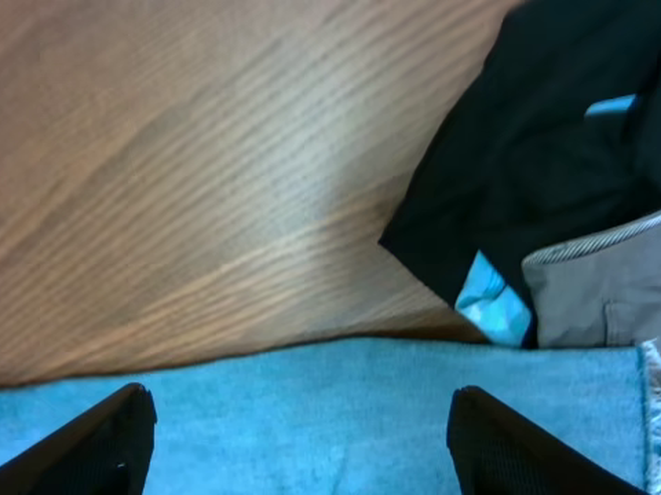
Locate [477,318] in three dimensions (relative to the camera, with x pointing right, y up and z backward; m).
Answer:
(0.100, -0.049, -0.315)

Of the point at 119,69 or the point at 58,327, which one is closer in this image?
the point at 119,69

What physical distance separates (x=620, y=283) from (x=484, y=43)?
17.9 centimetres

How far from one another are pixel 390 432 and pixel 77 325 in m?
0.266

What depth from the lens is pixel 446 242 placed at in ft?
1.006

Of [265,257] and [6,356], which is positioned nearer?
[265,257]

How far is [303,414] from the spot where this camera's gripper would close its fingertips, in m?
0.278

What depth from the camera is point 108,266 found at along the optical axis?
0.340 m

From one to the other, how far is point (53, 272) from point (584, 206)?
0.391 m

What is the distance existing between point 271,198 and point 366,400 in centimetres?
17.1

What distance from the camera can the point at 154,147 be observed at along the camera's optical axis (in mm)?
322

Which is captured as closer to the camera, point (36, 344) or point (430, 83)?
point (430, 83)

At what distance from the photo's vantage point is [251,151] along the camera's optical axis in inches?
12.60

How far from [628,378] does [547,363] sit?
4.9 cm

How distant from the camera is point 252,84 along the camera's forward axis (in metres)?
0.311

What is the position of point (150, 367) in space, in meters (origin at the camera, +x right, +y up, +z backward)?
(-0.147, -0.099, -0.356)

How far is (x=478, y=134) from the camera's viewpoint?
0.297 metres

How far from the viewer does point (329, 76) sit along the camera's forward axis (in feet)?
1.012

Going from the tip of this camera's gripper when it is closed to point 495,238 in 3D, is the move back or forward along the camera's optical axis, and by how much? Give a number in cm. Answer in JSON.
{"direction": "forward", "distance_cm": 20.4}

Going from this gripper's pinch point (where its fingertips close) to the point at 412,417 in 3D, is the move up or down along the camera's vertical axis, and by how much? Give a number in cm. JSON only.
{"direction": "down", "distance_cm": 9.6}

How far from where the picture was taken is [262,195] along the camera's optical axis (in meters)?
0.326

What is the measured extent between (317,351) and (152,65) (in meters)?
0.244

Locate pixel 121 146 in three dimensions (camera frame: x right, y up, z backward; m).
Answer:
(-0.156, 0.076, -0.322)

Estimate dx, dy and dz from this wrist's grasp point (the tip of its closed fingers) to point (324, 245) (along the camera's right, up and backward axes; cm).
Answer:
(0.2, 3.6, -23.6)

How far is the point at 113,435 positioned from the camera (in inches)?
2.90
